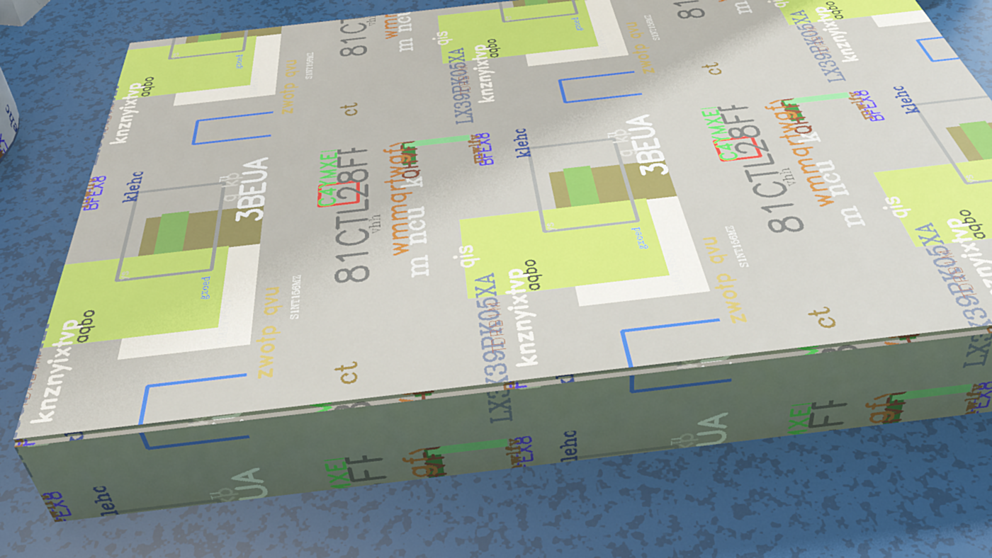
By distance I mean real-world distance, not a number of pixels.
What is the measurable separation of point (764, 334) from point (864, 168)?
0.055 m

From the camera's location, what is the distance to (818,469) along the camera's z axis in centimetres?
20.8

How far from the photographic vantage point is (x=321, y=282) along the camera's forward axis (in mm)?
223

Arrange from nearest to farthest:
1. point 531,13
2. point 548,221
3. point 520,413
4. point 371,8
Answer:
point 520,413 < point 548,221 < point 531,13 < point 371,8

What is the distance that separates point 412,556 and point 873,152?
0.416 feet

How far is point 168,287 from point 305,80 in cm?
7.6

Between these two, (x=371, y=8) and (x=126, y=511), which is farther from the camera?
(x=371, y=8)

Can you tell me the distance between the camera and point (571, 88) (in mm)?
267

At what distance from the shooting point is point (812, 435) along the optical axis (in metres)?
0.214

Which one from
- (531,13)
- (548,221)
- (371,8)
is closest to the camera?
(548,221)

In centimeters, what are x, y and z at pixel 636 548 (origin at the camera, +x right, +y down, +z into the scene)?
(2.4, 4.7, 19.9)

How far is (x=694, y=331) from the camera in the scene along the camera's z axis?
0.205 m

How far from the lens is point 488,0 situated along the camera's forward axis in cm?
34.9

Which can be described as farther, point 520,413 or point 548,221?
point 548,221

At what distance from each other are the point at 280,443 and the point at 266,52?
0.125 m

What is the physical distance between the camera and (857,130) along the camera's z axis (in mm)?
247

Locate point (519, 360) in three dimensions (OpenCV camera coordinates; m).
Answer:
(0.004, 0.014, 0.203)

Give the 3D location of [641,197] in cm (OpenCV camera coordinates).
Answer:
(3.0, -1.7, 23.5)

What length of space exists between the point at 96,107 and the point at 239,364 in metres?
0.144

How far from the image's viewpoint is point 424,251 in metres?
0.227

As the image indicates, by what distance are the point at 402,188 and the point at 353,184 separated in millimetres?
11

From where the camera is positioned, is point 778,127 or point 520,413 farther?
point 778,127

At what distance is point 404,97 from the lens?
0.886 ft
